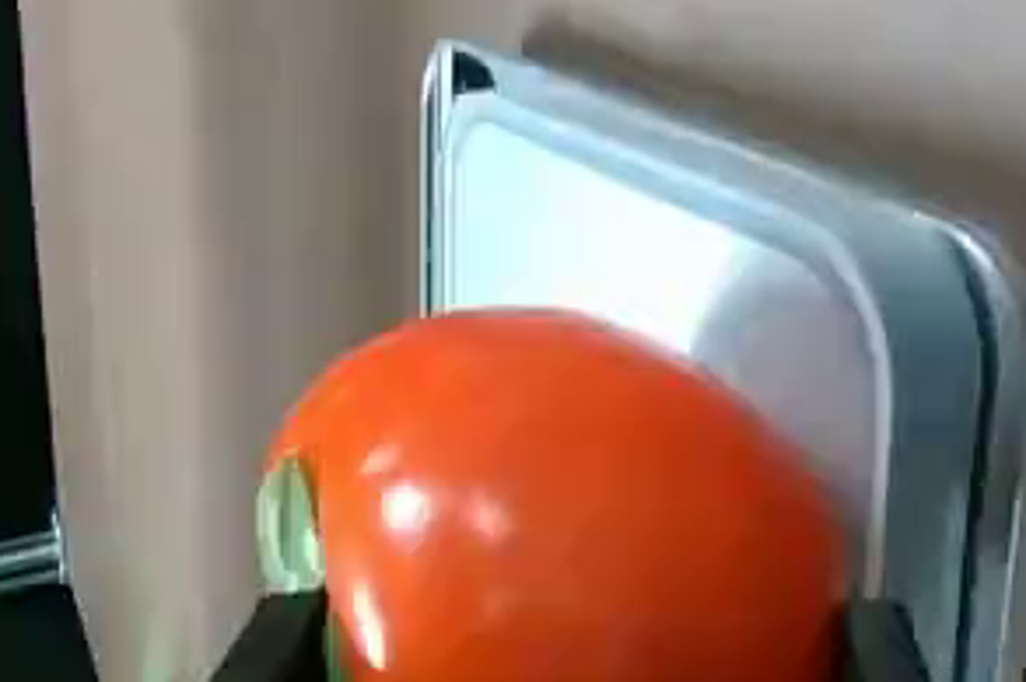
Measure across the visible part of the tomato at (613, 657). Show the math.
Real size ~ 5.0 cm
Edge pixels: (334, 657), (831, 657)
Apparent size = 831 - 334 = 497 px
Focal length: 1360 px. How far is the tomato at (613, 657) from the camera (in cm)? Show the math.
Distance from the camera = focal length * real size / apparent size = 1360 * 5.0 / 497 = 13.7 cm
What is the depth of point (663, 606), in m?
0.13
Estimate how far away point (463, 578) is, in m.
0.13
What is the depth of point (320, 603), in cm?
14.2
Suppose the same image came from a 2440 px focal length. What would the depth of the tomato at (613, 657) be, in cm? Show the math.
Distance from the camera = focal length * real size / apparent size = 2440 * 5.0 / 497 = 24.5 cm
